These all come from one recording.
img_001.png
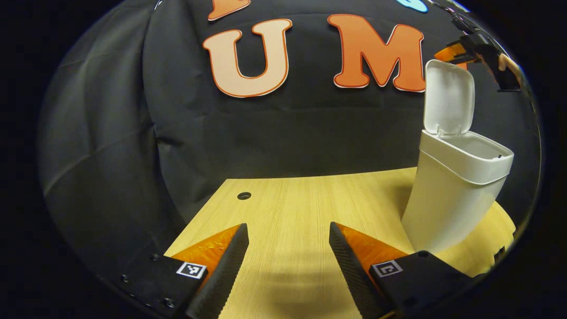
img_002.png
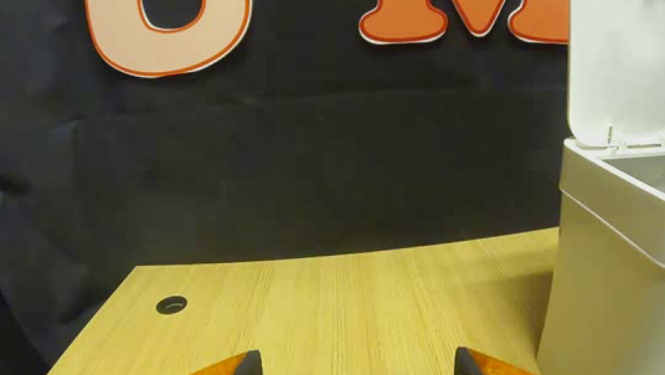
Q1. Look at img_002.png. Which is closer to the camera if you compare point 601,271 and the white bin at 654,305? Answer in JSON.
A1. {"estimate": "white bin at 654,305"}

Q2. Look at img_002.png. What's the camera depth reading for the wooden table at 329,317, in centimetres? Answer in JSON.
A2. {"estimate_cm": 48.6}

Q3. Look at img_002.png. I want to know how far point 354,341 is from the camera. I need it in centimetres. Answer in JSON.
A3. {"estimate_cm": 43.6}

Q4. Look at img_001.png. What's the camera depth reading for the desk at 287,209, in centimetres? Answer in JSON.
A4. {"estimate_cm": 48.2}

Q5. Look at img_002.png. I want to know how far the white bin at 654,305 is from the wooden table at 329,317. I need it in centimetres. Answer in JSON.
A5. {"estimate_cm": 39.0}

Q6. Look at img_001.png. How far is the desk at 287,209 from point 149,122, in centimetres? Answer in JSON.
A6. {"estimate_cm": 55.2}

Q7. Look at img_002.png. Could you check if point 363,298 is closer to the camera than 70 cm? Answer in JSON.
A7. {"estimate": true}

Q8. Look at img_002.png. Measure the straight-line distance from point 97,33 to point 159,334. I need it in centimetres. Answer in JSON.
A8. {"estimate_cm": 49.0}

